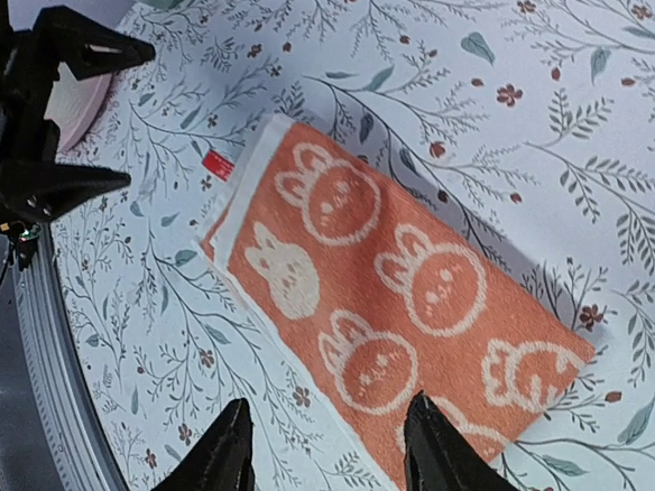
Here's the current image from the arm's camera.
Along the gripper's forward direction, how far do the fingertips have left to the towel at column 385, row 308?
A: 0.061 metres
B: 0.036 metres
C: 0.103 metres
C
Up-down offset from the TCP line to the small red label at column 215, row 163, per the wrist camera?
0.004 metres up
Does the end effector need a leftward or rightward shift to align with the towel at column 385, row 308?
A: left
B: right
B
